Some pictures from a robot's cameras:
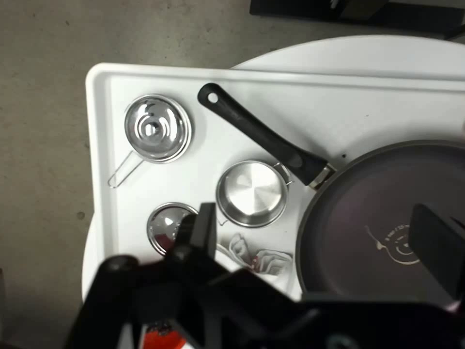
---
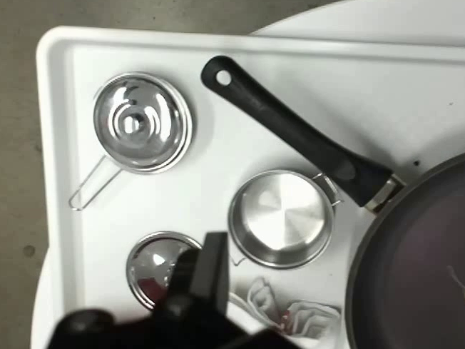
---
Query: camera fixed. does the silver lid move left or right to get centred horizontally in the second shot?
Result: Right
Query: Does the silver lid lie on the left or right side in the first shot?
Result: Left
